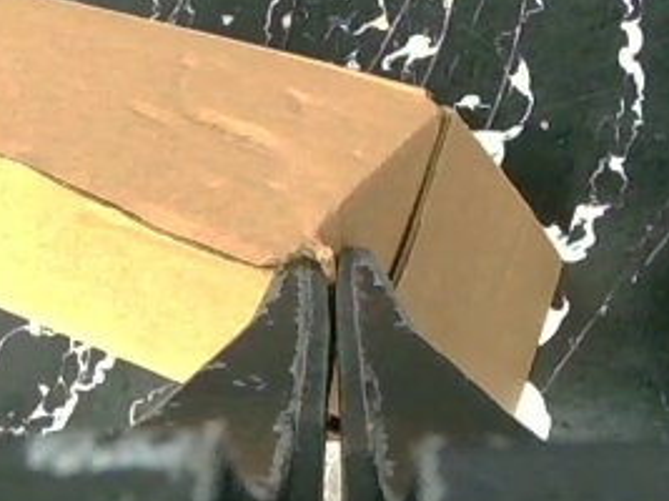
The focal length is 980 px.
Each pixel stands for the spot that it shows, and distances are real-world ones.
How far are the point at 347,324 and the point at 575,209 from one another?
0.239m

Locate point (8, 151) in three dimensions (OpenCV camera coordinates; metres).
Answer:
(-0.054, -0.017, 0.163)

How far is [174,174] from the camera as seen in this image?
0.157m

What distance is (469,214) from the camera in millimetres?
203

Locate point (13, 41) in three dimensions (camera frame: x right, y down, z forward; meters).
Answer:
(-0.066, -0.043, 0.199)

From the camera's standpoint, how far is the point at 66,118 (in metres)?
0.172

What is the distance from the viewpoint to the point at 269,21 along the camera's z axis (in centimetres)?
38.5

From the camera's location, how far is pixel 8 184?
163 mm

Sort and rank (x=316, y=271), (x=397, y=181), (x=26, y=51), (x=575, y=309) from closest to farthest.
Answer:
1. (x=316, y=271)
2. (x=397, y=181)
3. (x=26, y=51)
4. (x=575, y=309)

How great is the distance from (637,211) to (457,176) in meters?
0.158

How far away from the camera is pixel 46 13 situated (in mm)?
210

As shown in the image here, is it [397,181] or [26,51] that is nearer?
[397,181]

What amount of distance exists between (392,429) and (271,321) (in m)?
0.032

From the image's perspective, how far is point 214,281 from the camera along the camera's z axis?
0.479 feet

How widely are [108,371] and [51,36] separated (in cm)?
21.9

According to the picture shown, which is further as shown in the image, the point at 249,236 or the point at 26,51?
the point at 26,51

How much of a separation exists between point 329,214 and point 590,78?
216mm

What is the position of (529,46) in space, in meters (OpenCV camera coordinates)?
(0.070, -0.073, 0.346)

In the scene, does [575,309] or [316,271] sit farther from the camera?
[575,309]

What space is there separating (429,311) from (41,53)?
9.3 cm

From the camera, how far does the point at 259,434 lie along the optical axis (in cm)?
8.1

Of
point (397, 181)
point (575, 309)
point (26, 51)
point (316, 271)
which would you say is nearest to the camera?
point (316, 271)

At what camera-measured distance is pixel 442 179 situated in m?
0.182
